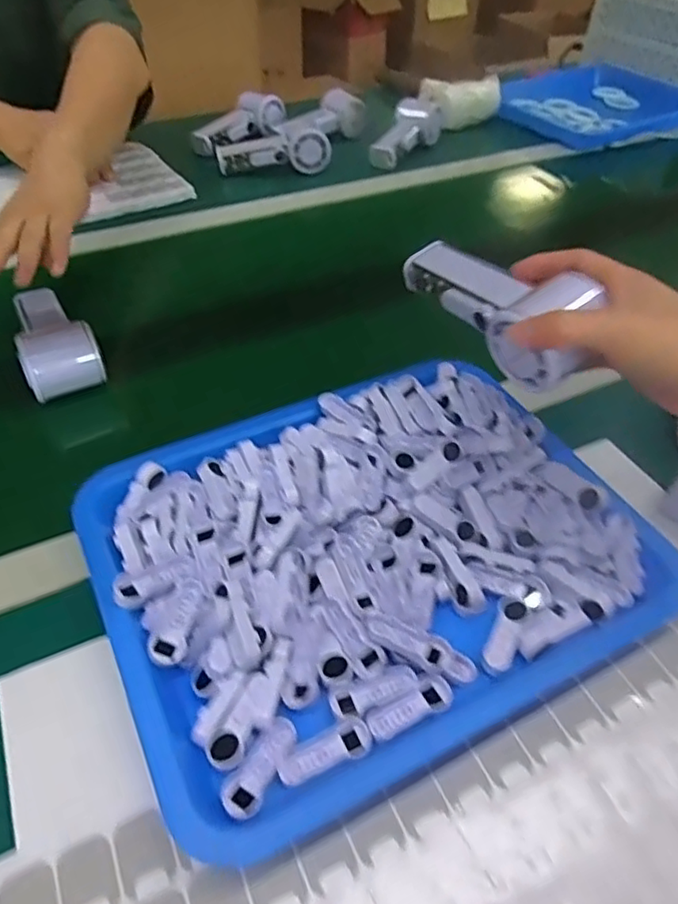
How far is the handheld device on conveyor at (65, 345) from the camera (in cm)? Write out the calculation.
Opposite edges: (37, 289), (72, 393)
Actual span ≈ 9.9 cm
Span in pixels = √((72 - 37)² + (393 - 289)²) = 110 px
Focal length ≈ 620 px
Distance = focal length · actual span / span in pixels = 620 · 9.9 / 110 = 55.8 cm
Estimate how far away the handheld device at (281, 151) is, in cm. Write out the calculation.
Opposite edges: (215, 152), (332, 152)
Actual span ≈ 16.5 cm
Span in pixels = 332 - 215 = 117 px
Distance = focal length · actual span / span in pixels = 620 · 16.5 / 117 = 87.4 cm
